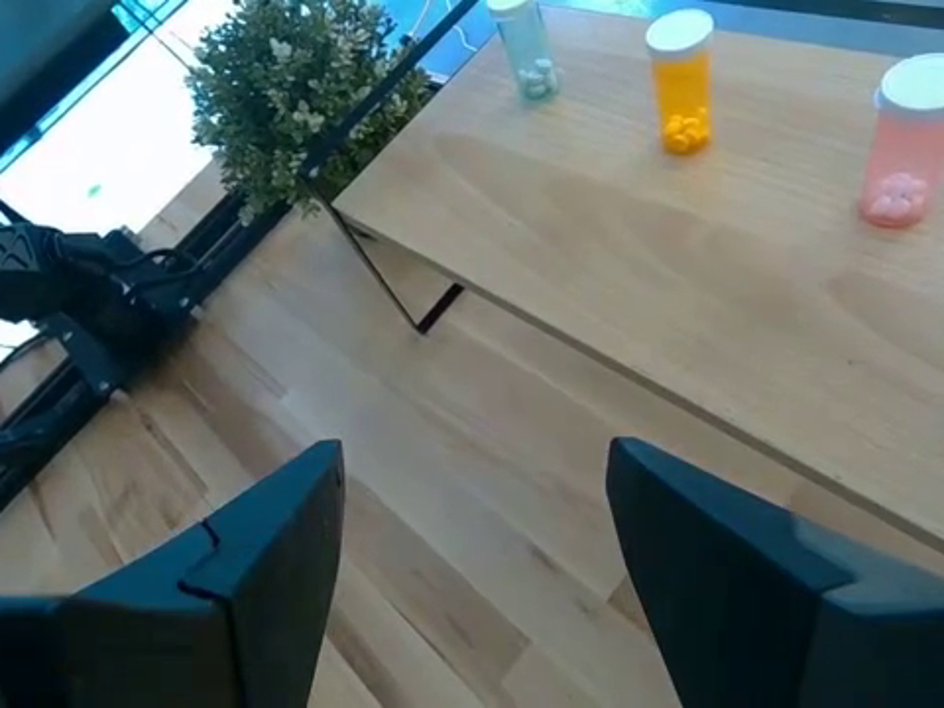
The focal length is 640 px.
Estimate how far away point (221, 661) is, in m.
0.057
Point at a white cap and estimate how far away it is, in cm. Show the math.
Pixel: (677, 38)
Opposite edges: (646, 35), (710, 35)
Apparent size = 710 - 646 = 64 px
Physical size ≈ 2.6 cm
Depth = focal length · physical size / apparent size = 640 · 2.6 / 64 = 26.0 cm
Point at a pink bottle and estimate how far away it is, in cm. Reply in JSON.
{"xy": [931, 81], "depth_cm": 20.6}
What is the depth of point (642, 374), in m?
0.261
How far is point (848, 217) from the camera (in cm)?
26.2
